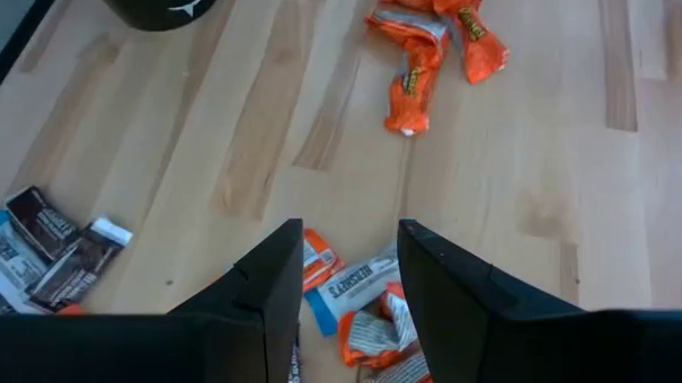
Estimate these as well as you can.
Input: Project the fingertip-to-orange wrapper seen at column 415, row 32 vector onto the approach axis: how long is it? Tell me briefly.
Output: 8.6 inches ahead.
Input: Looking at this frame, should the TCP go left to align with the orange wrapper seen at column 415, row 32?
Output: No.
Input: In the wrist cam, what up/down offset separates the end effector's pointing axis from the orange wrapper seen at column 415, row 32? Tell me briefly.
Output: 2.5 inches up in the wrist view.
